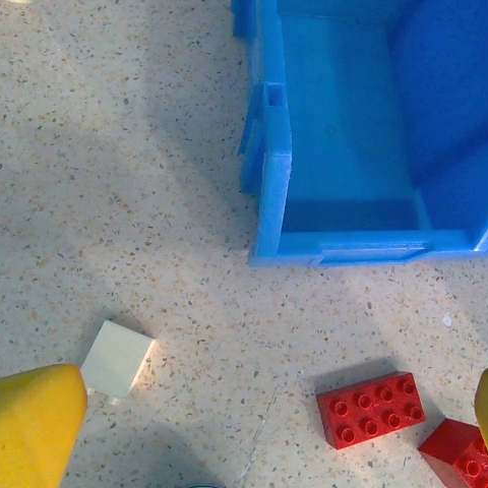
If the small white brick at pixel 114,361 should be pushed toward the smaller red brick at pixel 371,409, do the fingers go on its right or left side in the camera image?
left
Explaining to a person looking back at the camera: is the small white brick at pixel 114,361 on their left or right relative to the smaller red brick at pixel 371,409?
right
